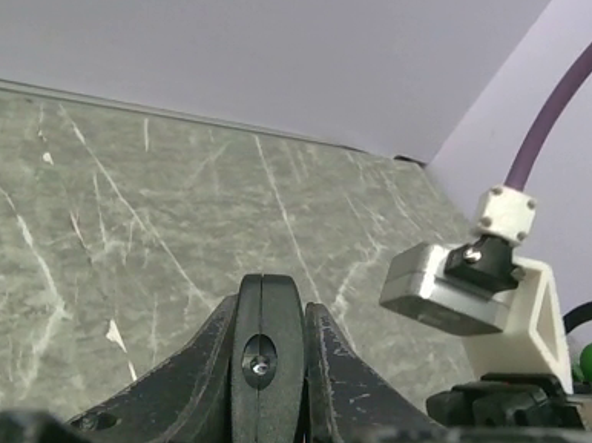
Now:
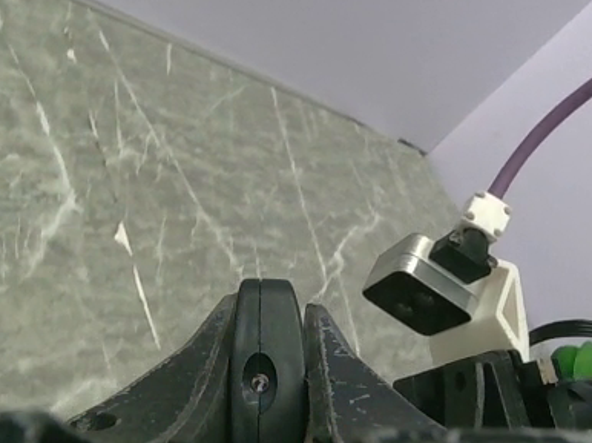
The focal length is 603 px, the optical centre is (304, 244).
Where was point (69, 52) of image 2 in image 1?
[45, 155]
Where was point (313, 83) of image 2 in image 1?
[297, 122]
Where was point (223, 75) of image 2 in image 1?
[203, 137]
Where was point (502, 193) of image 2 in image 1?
moved
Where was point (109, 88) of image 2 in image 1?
[88, 181]
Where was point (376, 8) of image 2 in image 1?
[343, 40]
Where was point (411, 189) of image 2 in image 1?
[413, 207]
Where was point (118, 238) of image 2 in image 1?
[111, 336]
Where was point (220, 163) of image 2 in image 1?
[208, 231]
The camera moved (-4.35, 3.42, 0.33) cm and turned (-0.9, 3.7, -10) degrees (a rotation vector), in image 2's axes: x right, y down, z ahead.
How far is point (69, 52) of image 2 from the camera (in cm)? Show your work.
Same point in image 1: (45, 155)
Lens distortion: small
Corrected for the turn = (45, 155) rotated by (0.9, -3.7, 10) degrees = (18, 94)
Shift in x = 18 - 69 = -51 px
Pixels from centre = 18 - 304 = -286 px
Depth = (focal length * move right - pixels from centre * move ahead) / shift = (603 * (-4.35) - (-286) * 0.33) / (-51) = (-2623.05 - (-94.38)) / (-51) = -2528.67 / (-51) = 49.6 cm
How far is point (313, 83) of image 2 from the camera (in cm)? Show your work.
Same point in image 1: (297, 122)
Lens distortion: small
Corrected for the turn = (297, 122) rotated by (0.9, -3.7, 10) degrees = (280, 109)
Shift in x = 280 - 313 = -33 px
Pixels from centre = 280 - 304 = -24 px
Depth = (focal length * move right - pixels from centre * move ahead) / shift = (603 * (-4.35) - (-24) * 0.33) / (-33) = (-2623.05 - (-7.92)) / (-33) = -2615.13 / (-33) = 79.2 cm
